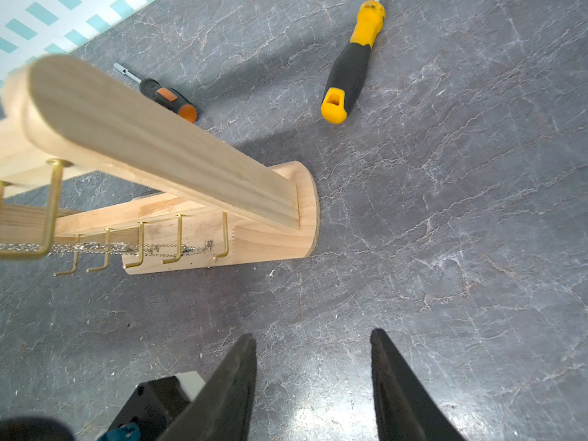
The gripper needs to line up with the yellow-handled screwdriver near 350,72; what side-to-side move does that take? Give it in centimetres.
=> 3.4 centimetres to the right.
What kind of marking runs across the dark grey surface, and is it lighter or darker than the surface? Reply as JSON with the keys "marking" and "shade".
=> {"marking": "thin irregular veins", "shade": "lighter"}
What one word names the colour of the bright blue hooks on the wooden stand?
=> Gold
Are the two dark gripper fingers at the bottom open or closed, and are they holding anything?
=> Open, holding nothing
